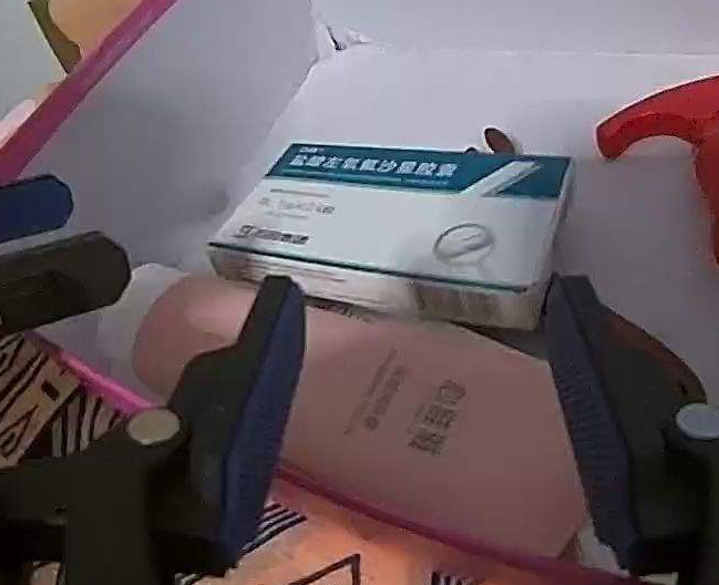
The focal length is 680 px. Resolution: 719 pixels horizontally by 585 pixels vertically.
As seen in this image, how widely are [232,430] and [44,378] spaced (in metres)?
0.268

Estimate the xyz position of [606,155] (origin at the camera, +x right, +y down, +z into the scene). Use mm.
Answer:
(98, -52, 256)

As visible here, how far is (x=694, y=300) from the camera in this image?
20.7 centimetres

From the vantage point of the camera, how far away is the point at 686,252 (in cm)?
21.8

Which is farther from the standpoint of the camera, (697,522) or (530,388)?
(530,388)

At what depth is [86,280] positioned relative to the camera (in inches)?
6.20

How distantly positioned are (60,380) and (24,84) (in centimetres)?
65.7

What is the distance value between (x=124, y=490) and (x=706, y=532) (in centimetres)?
6.3

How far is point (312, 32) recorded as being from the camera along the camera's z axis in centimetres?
36.4

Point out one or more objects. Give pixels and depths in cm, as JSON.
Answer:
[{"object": "pink tube", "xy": [418, 404], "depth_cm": 18.0}]

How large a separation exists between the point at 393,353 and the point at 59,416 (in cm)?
18.4

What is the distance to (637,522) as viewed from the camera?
0.235 feet

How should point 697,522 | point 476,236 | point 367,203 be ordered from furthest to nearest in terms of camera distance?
point 367,203
point 476,236
point 697,522

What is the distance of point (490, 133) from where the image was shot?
266mm

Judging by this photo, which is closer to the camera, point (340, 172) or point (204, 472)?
point (204, 472)

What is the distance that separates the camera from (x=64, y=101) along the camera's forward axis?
0.836 ft

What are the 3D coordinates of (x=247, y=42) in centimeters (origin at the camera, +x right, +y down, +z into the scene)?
(-5.9, -12.4, 32.7)

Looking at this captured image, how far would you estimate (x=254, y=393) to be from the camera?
0.302 ft
